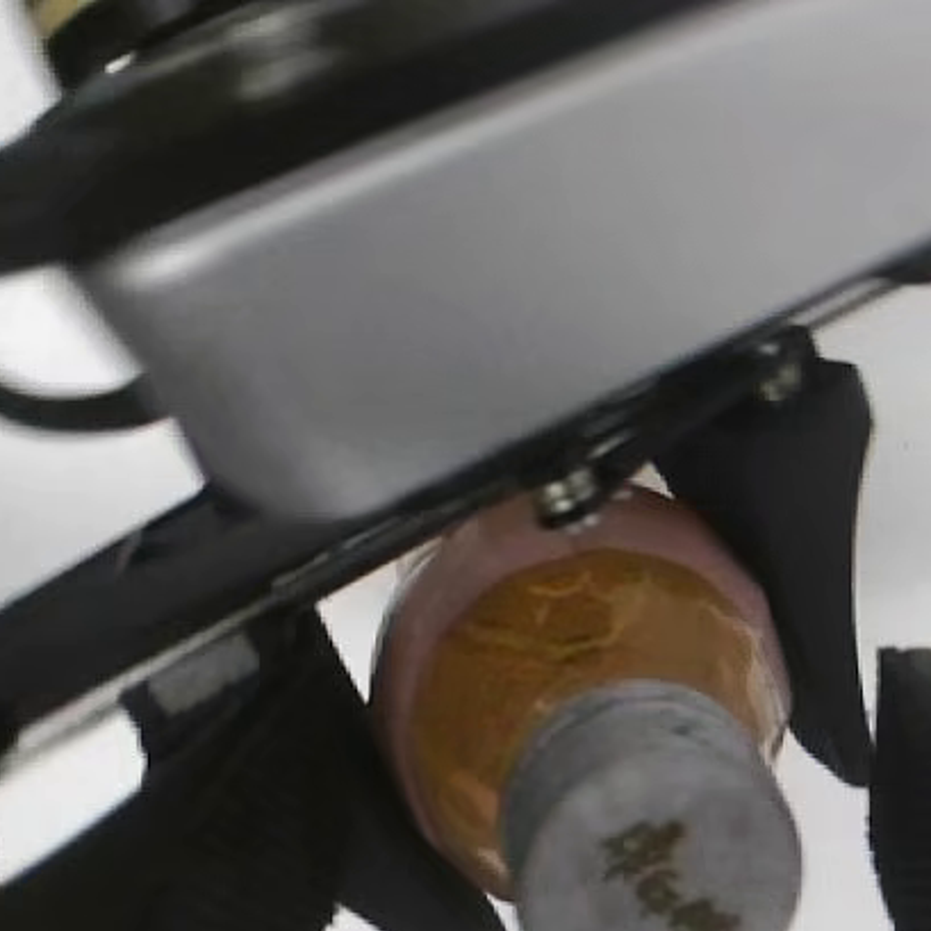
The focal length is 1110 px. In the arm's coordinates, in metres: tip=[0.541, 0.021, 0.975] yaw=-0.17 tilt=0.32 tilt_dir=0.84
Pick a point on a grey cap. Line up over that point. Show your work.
Grey cap: at (652, 843)
Spot straight below the gripper: (618, 738)
Error right in the image ≈ -0.001 m
Error up in the image ≈ -0.001 m
Image right, in the arm's axes = (cos(yaw), sin(yaw)) = (cos(-0.17), sin(-0.17)) = (0.986, -0.169)
Image up, in the arm's axes = (-sin(yaw), cos(yaw)) = (0.169, 0.986)
Move = error right * image right + error up * image up = -0.001 * (0.986, -0.169) + (-0.001) * (0.169, 0.986) = (-0.001, -0.001) m
Goal = tip + move = (0.541, 0.021) + (-0.001, -0.001) = (0.540, 0.020) m
Distance to move = sqrt((-0.001)^2 + (-0.001)^2) = 0.001 m
Lined up to begin with (within 0.02 m)? 0.001 < 0.02, so yes
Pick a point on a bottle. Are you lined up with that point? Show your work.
Bottle: at (581, 693)
Spot straight below the gripper: (618, 738)
Error right in the image ≈ -0.004 m
Error up in the image ≈ 0.007 m
Image right, in the arm's axes = (cos(yaw), sin(yaw)) = (cos(-0.17), sin(-0.17)) = (0.986, -0.169)
Image up, in the arm's axes = (-sin(yaw), cos(yaw)) = (0.169, 0.986)
Move = error right * image right + error up * image up = -0.004 * (0.986, -0.169) + 0.007 * (0.169, 0.986) = (-0.003, 0.008) m
Goal = tip + move = (0.541, 0.021) + (-0.003, 0.008) = (0.538, 0.029) m
Distance to move = sqrt((-0.003)^2 + 0.008^2) = 0.009 m
Lined up (within 0.02 m)? 0.009 < 0.02, so yes
